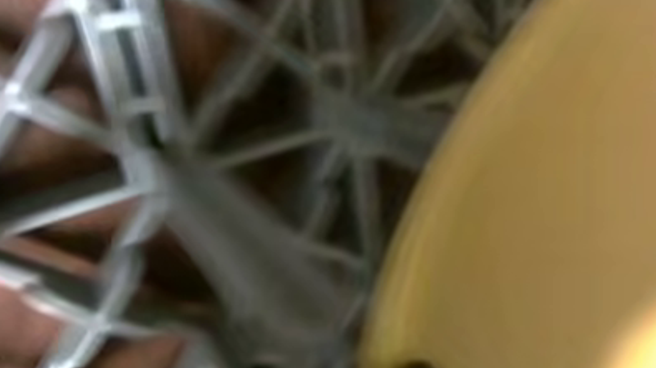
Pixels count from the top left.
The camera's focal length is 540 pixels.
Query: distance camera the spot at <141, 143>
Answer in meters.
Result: 0.126 m, roughly.
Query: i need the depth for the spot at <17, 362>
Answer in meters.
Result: 0.136 m.
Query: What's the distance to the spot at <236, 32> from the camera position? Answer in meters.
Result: 0.128 m.
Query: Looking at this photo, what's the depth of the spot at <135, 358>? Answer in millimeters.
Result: 151 mm or so.
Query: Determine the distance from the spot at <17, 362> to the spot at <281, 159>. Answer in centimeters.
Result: My estimate is 8.6 cm.
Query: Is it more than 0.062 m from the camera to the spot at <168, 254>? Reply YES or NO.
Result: YES
